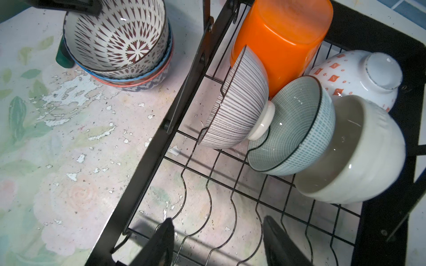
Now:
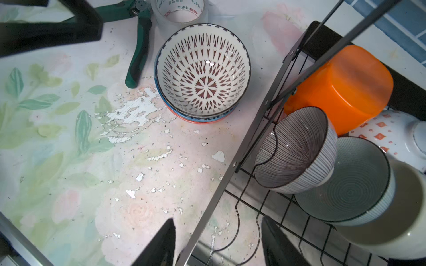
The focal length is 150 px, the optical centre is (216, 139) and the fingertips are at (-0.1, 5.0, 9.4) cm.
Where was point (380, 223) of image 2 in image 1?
[329, 166]
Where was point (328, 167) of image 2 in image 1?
[255, 106]
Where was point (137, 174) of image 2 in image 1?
[78, 156]
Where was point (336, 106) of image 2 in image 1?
[266, 40]
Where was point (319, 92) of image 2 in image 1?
[249, 31]
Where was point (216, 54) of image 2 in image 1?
[142, 12]
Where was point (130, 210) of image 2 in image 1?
[72, 194]
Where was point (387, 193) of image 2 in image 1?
[319, 121]
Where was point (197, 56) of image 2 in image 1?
[122, 18]
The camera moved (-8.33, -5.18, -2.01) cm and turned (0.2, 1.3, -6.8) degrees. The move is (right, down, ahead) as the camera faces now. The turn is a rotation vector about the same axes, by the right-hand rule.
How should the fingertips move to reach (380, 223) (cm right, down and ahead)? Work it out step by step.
Same point in image 1: (329, 166)
Lens distortion: small
With the camera's turn undone = (329, 166) rotated by (-0.2, -1.3, 6.8) degrees = (320, 179)
Shift in x = 320 − 380 = -60 px
Pixels from centre = 320 − 216 = 104 px
Depth = (focal length × move right − pixels from centre × move ahead) ÷ shift = (150 × (-8.33) − 104 × (-2.01)) ÷ (-60) = (-1249.5 − (-209.04)) ÷ (-60) = -1040.46 ÷ (-60) = 17.3 cm
Right of the camera ≈ 19.0 cm
Down from the camera ≈ 9.1 cm
Offset = (right, down, depth) − fingertips = (19.0, 9.1, 17.3) − (-0.1, 5.0, 9.4) = (19.1, 4.1, 7.9) cm
Between the fingers? no
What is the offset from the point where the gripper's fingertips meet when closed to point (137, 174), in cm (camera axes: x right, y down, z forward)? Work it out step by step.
Same point in image 1: (78, 156)
Lens distortion: small
With the camera's turn undone = (78, 156) rotated by (-0.2, -1.3, 6.8) degrees = (70, 140)
Shift in x = 70 − 137 = -67 px
Pixels from centre = 70 − 216 = -146 px
Depth = (focal length × move right − pixels from centre × move ahead) ÷ shift = (150 × (-8.33) − (-146) × (-2.01)) ÷ (-67) = (-1249.5 − 293.46) ÷ (-67) = -1542.96 ÷ (-67) = 23.0 cm
Right of the camera ≈ -12.2 cm
Down from the camera ≈ 5.1 cm
Offset = (right, down, depth) − fingertips = (-12.2, 5.1, 23.0) − (-0.1, 5.0, 9.4) = (-12.1, 0.1, 13.6) cm
Between the fingers? no
